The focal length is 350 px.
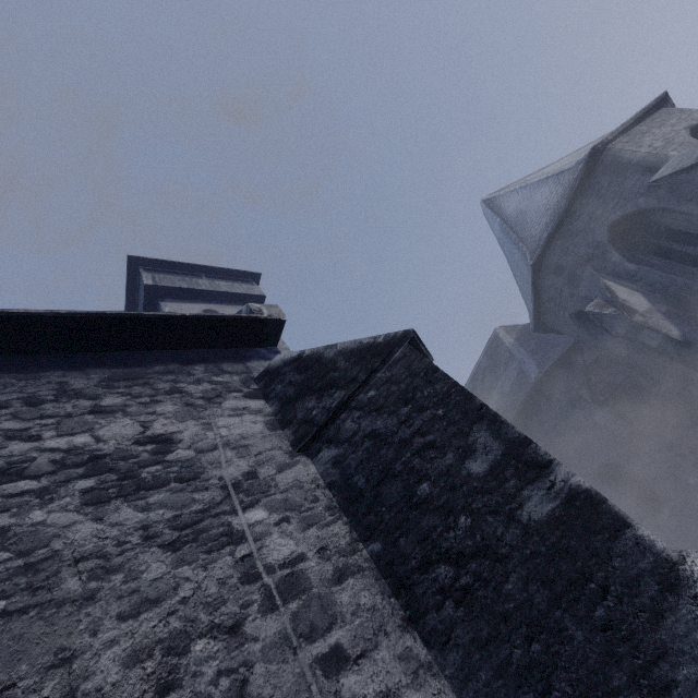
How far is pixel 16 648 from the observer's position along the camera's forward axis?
71.0 inches

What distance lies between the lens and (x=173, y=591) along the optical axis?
2.22m

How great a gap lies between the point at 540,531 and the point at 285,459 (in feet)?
7.28

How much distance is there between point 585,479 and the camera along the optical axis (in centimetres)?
1264

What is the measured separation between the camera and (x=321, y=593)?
8.09ft

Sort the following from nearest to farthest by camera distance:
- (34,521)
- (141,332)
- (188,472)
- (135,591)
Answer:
(135,591) < (34,521) < (188,472) < (141,332)

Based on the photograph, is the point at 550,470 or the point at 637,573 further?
the point at 550,470

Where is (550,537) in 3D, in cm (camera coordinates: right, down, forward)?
(132, 123, 229)

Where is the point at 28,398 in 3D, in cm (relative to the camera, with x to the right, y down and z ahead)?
(-293, 45, 319)

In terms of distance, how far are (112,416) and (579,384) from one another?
11.4m

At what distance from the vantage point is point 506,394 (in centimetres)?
1559

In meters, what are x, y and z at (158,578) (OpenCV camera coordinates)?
(-1.23, 1.49, 2.26)

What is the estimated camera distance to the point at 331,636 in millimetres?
2258

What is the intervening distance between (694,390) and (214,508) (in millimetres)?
10766

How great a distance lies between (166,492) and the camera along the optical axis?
9.15 ft

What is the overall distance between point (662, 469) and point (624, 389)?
3.91 metres

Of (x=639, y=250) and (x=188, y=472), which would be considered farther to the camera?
(x=639, y=250)

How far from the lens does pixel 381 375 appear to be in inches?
138

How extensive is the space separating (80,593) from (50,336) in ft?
8.98

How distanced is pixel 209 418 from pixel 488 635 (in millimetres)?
2952

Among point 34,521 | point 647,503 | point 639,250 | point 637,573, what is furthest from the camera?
point 647,503

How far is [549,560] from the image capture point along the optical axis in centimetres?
224

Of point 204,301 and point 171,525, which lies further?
point 204,301
